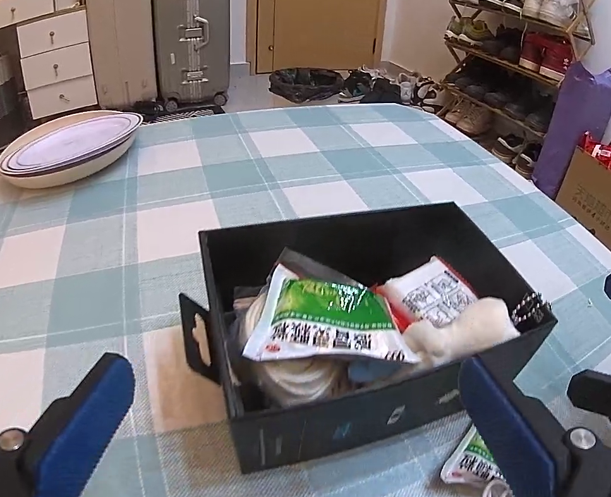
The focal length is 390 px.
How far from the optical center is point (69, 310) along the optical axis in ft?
0.828

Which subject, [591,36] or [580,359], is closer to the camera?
[580,359]

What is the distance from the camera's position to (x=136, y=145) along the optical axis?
463 millimetres

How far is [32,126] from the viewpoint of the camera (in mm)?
1527

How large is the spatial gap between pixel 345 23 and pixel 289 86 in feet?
4.741

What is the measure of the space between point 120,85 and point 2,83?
63.0 centimetres

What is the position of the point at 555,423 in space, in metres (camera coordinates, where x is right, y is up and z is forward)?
(0.057, -0.040, 0.068)

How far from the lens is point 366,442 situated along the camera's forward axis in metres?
0.195

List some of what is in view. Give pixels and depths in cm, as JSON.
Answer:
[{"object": "green sachet", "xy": [326, 322], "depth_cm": 19.2}, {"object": "counter", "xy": [237, 177], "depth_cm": 41.4}, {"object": "white printed packet", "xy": [433, 294], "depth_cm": 22.7}]

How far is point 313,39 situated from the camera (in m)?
2.217

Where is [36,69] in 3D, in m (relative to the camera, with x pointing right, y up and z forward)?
(-1.222, 0.809, 1.314)

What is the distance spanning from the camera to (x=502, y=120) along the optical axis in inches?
63.25

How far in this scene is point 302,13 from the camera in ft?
6.803

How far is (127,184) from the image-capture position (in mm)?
389

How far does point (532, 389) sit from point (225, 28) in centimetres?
179.8

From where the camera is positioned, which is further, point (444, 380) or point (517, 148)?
point (517, 148)

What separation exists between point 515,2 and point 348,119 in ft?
3.898
